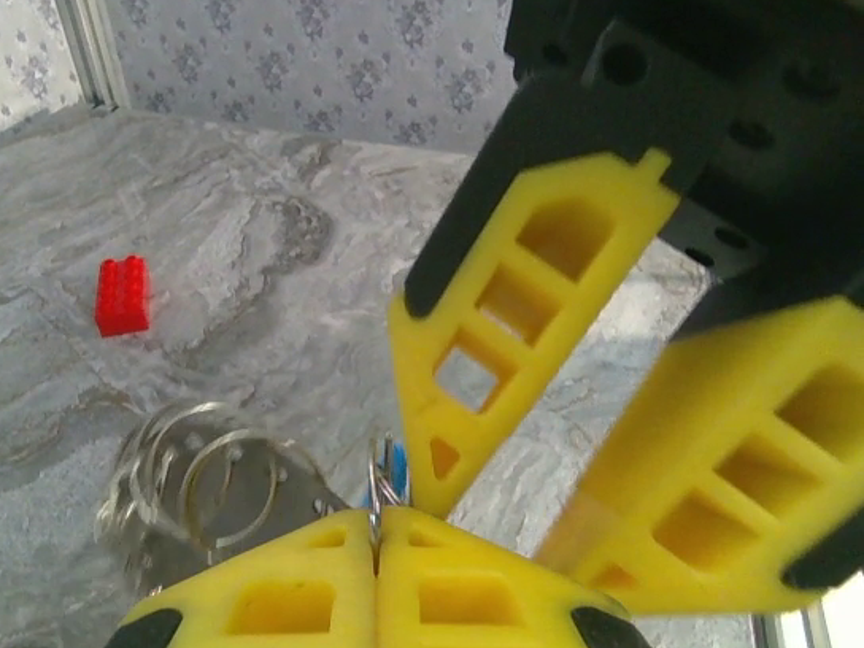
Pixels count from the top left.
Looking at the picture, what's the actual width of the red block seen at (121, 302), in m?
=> 0.034
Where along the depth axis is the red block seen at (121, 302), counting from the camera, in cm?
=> 42.0
